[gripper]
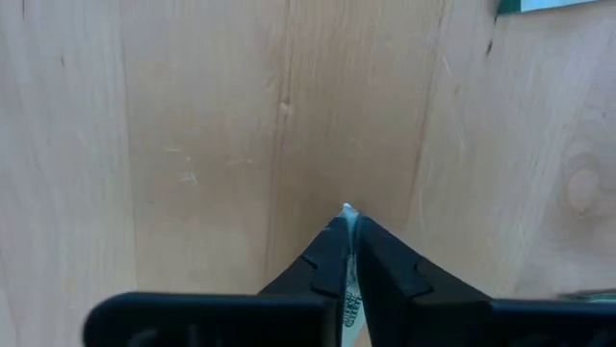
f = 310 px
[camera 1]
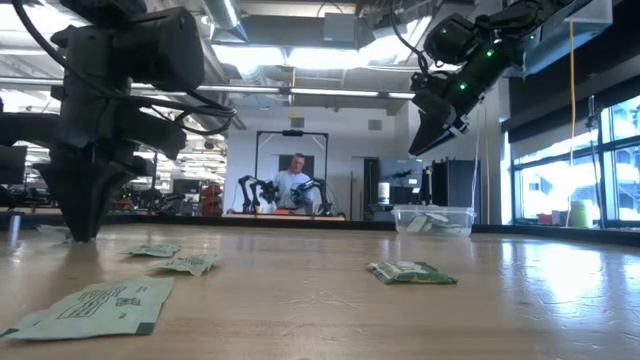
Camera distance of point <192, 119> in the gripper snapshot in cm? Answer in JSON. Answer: {"answer_cm": 8.3}
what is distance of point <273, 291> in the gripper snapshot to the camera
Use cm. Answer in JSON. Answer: {"answer_cm": 5.7}
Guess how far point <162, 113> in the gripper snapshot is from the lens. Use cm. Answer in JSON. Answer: {"answer_cm": 8.3}
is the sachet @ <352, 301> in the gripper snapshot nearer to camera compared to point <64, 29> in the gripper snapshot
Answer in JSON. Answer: {"answer": false}
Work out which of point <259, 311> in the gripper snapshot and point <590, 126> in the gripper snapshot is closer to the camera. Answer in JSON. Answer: {"answer": "point <259, 311> in the gripper snapshot"}
